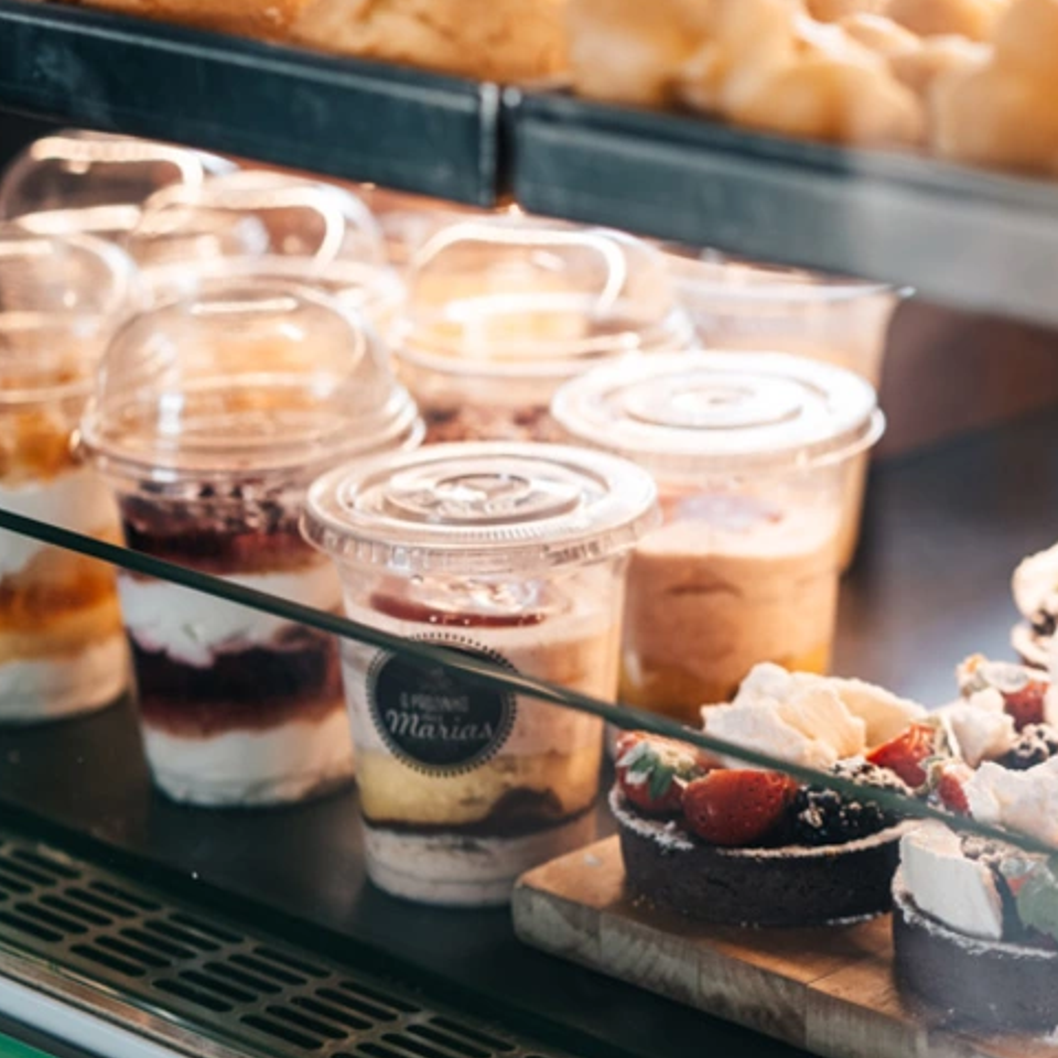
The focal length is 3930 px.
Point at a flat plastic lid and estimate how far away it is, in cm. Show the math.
Location: (483, 508)
Endpoints: (307, 514), (660, 503)
Size in the image = √((660 - 307)² + (514 - 503)²) = 353 px
Physical size ≈ 9.6 cm
Distance = focal length × physical size / size in the image = 3930 × 9.6 / 353 = 106.9 cm
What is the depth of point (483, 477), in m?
1.10
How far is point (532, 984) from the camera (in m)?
1.04
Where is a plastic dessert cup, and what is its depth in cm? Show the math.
Location: (234, 519)
Endpoints: (234, 805), (241, 289)
Size in the image = √((241 - 234)² + (805 - 289)²) = 516 px
Physical size ≈ 14.8 cm
Distance = focal length × physical size / size in the image = 3930 × 14.8 / 516 = 112.7 cm
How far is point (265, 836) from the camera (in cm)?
112.5
